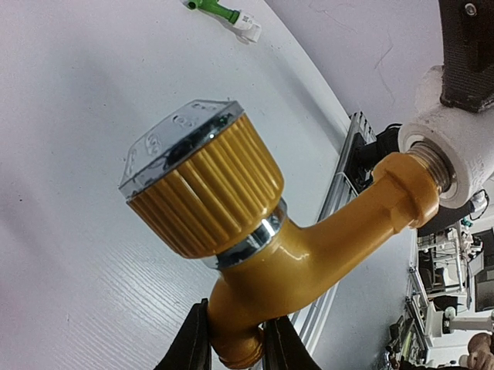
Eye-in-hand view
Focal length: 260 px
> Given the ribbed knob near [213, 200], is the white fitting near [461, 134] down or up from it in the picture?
up
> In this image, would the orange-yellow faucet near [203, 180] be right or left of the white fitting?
left
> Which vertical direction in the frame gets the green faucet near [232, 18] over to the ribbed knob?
down
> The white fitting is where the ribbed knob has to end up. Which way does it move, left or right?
right
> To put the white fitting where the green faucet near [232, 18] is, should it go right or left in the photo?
left
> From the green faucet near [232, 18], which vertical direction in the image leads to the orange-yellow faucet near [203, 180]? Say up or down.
down
